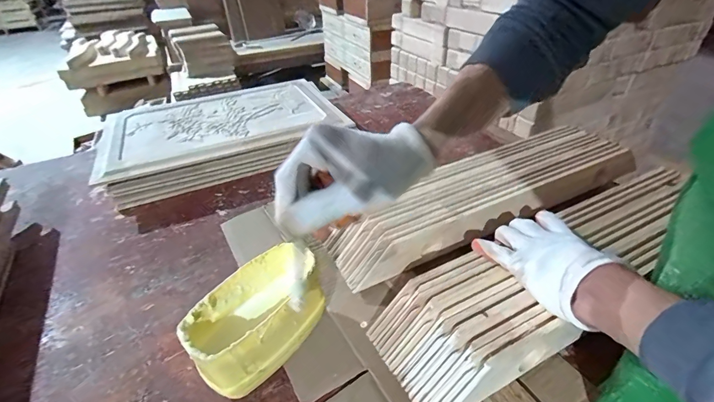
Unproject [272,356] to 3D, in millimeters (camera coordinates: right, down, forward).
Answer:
(-85, 155, 366)

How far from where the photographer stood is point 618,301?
0.281 m

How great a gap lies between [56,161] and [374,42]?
5.997 feet

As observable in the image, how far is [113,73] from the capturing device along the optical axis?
7.441 feet

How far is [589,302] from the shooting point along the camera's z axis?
310mm

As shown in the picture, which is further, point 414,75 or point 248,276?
point 414,75

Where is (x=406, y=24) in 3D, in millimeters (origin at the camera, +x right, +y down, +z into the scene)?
(239, -859, 1782)

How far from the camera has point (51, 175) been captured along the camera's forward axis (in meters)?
0.750

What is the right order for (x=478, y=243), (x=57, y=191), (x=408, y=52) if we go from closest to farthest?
(x=478, y=243) → (x=57, y=191) → (x=408, y=52)

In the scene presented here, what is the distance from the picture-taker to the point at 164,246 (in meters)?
0.574

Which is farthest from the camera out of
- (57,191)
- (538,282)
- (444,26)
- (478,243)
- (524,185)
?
(444,26)

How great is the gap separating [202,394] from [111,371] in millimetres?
110

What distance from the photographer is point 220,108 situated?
2.774 feet

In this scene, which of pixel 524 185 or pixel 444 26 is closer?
pixel 524 185

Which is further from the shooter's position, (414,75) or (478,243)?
(414,75)

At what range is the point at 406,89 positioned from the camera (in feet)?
3.562

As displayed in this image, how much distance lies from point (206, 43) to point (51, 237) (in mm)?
2088

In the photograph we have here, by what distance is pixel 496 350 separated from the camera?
333 millimetres

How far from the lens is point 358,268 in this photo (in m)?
0.469

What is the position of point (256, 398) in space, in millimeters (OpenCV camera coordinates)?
(-102, 202, 376)

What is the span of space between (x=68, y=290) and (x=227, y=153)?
0.320 meters

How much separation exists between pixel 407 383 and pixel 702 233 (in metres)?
0.269

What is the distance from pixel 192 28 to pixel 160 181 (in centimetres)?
210.5
